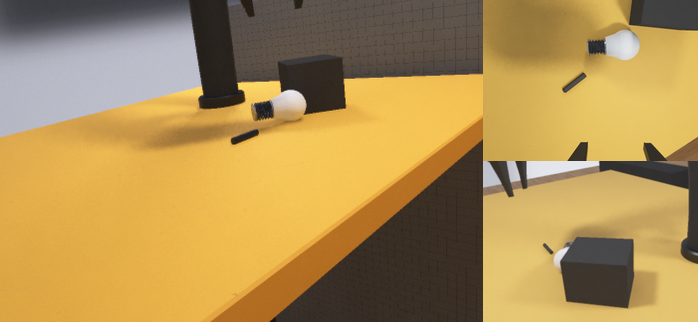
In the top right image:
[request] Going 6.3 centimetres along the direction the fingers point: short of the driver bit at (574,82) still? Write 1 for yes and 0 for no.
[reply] 1
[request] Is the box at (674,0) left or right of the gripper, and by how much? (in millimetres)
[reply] right 68
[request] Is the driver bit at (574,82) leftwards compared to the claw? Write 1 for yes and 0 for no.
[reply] 1
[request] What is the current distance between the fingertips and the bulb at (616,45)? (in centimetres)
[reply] 13.1
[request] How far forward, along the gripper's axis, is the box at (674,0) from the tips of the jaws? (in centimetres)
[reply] 7.9
